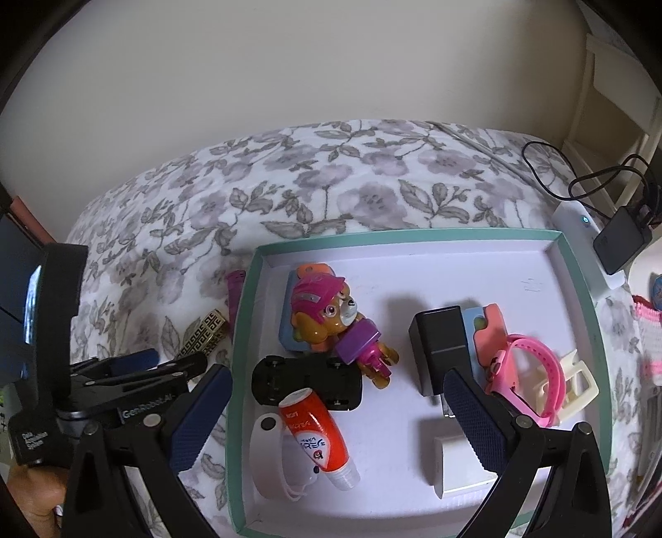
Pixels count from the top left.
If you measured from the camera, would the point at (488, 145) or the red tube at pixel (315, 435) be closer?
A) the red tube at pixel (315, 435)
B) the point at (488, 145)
A
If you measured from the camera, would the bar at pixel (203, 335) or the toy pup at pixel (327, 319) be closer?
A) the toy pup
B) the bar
A
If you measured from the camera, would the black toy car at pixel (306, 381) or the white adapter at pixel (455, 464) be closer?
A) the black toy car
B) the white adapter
B
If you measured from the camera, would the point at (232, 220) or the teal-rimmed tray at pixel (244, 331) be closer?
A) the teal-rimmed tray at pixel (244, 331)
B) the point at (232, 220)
A
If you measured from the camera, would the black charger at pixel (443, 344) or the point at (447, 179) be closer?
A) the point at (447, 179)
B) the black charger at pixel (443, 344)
B
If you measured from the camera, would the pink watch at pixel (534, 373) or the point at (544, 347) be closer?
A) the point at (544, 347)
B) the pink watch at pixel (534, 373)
A
